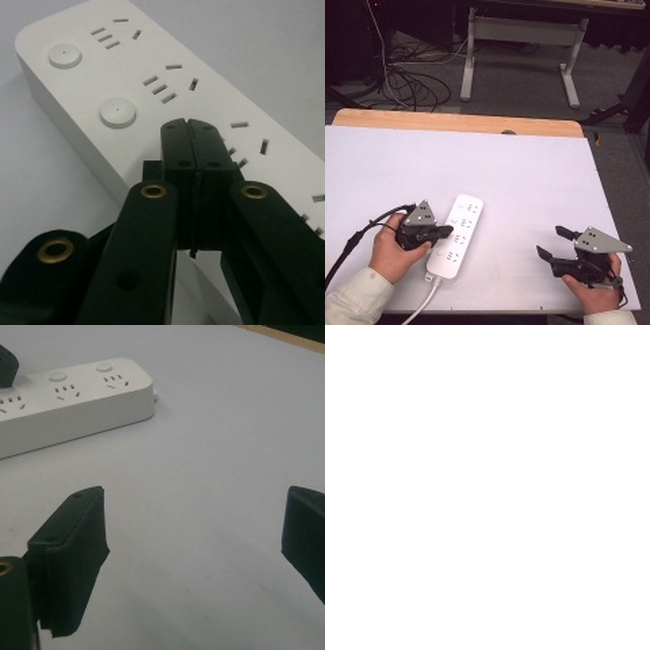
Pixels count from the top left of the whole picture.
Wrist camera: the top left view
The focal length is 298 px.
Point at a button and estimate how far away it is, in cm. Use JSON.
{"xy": [118, 112], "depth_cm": 12.1}
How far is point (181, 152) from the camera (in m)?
0.09
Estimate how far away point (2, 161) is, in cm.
14.3
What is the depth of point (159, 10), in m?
0.21
